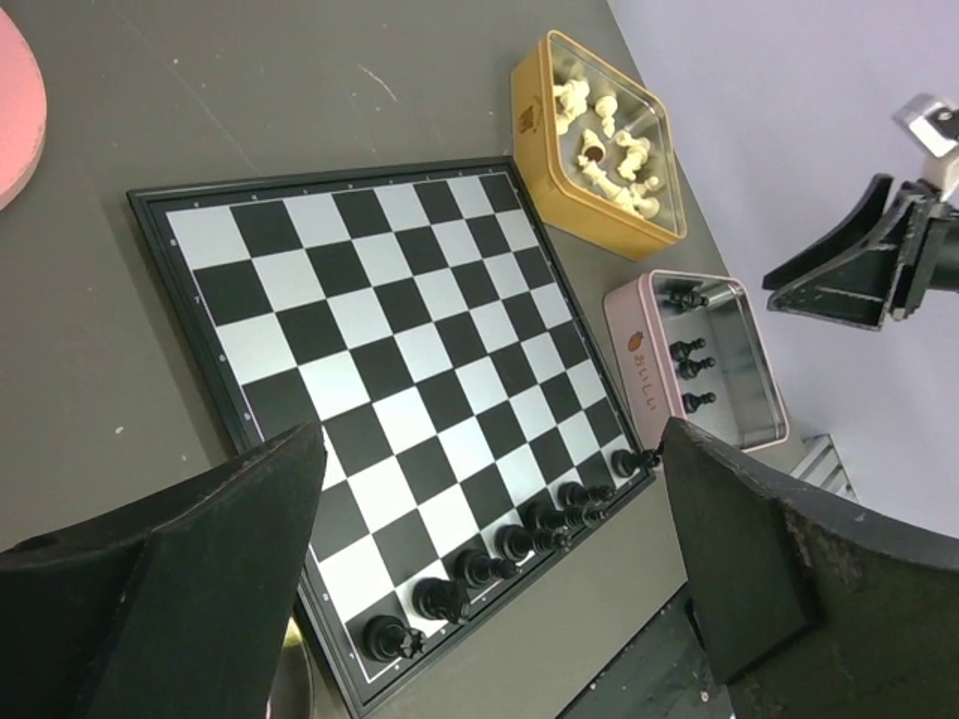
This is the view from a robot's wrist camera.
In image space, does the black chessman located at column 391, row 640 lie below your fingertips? Yes
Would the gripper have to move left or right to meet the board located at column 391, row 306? Left
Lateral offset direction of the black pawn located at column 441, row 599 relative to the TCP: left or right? Left
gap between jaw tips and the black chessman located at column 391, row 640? 22.1 cm
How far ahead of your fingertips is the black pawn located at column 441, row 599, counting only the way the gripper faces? 2.9 cm
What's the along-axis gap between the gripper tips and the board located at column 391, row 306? 20.3 cm
